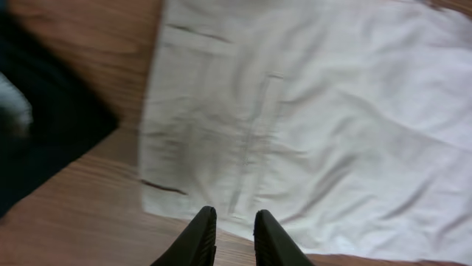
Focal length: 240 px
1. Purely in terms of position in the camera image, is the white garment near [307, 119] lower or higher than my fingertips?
Higher
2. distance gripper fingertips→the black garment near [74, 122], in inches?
7.7 in
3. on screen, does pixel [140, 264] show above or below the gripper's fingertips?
Below
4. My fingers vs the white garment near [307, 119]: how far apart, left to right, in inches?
Right: 2.6 in
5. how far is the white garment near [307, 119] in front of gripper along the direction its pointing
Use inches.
5.4 in
